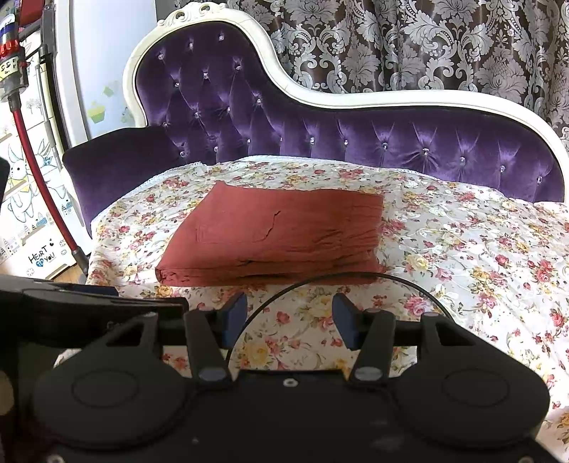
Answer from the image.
What's the z-distance of pixel (x=194, y=298) from the camera (m)? 0.307
How far from the camera would you say the floral sheet near (x=480, y=256) is (m)? 0.292
What's the depth of the rust-red pants near (x=277, y=235) in this frame (m)? 0.330
Work out whether pixel (x=253, y=247) or pixel (x=383, y=94) is the more distant one. pixel (x=383, y=94)
Can you measure pixel (x=383, y=94) to the rust-red pants near (x=277, y=235) (m)? 0.460
At what distance from the camera does pixel (x=263, y=143) appear (m)? 0.721
Estimate the distance between the camera and pixel (x=247, y=32). (in m) 0.605
Pixel (x=175, y=291): less than 0.2 metres from camera? (yes/no) no
